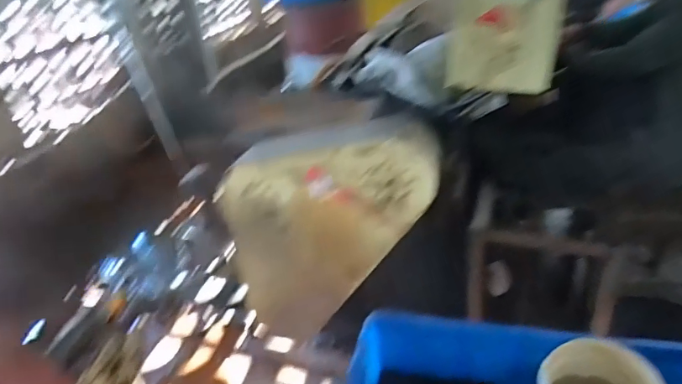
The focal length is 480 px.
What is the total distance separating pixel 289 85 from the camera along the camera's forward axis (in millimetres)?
2107

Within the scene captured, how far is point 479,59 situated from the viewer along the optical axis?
0.989 metres

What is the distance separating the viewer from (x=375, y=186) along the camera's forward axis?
1167 mm

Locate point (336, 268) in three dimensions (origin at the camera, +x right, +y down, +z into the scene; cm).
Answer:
(-1.3, 22.1, 137.3)

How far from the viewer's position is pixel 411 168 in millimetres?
1125

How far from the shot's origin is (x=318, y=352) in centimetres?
152.3

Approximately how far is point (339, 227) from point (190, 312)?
98.4 centimetres

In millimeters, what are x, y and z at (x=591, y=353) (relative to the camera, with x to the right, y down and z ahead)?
(380, 245, 721)

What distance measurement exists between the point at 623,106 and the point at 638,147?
0.140 metres

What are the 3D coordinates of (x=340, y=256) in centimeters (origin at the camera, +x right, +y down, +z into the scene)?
(-0.1, 18.0, 133.8)

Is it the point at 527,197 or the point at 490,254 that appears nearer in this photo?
the point at 490,254

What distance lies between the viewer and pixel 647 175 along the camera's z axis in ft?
5.063

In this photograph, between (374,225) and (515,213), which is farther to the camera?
(515,213)

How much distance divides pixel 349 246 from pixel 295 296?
29.1 centimetres

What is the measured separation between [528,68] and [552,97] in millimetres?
931

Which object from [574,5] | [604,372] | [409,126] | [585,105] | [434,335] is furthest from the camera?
[574,5]

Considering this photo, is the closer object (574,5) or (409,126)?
(409,126)

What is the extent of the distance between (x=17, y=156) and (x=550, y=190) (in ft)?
8.530

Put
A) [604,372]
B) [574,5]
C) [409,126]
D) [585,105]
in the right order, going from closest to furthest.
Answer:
[604,372] < [409,126] < [585,105] < [574,5]

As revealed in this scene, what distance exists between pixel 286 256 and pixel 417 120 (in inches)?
21.82

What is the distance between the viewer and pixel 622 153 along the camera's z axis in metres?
1.596

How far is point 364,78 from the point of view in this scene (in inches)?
56.70

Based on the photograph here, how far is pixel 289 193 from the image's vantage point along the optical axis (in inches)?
50.71
